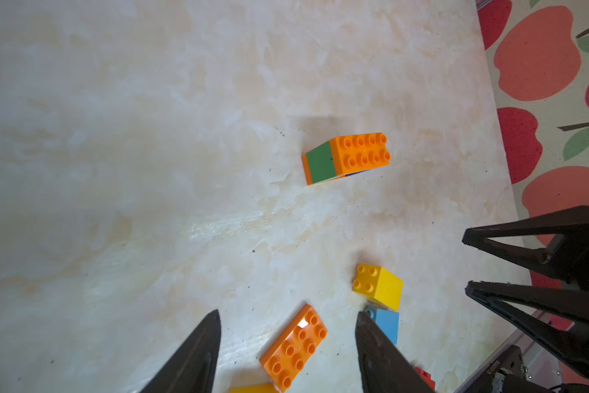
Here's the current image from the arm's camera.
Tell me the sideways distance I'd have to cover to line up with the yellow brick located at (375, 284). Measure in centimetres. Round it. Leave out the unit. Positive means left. -9
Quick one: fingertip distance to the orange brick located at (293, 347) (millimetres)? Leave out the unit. 126
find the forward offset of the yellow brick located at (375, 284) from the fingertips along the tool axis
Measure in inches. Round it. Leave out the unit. 4
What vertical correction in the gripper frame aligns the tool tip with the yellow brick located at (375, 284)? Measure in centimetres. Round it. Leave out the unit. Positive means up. -9
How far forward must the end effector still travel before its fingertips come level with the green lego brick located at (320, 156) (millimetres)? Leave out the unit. 147
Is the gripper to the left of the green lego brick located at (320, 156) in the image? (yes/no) Yes
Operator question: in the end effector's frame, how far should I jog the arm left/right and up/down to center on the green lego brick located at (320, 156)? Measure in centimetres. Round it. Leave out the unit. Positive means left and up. [-3, 2]
